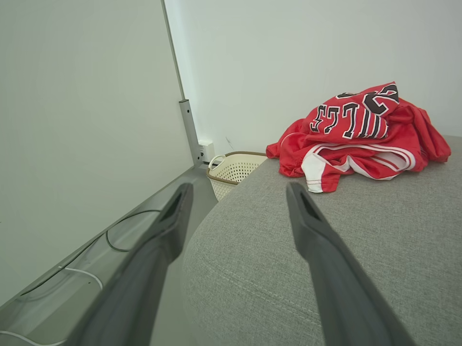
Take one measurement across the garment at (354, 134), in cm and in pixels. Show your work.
Actual span ≈ 12.6 cm
Edge pixels: (345, 93), (363, 175)
Apparent span = √((363 - 345)² + (175 - 93)²) = 84 px
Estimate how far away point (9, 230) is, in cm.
53.1
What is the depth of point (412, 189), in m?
0.295
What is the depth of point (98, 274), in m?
0.678
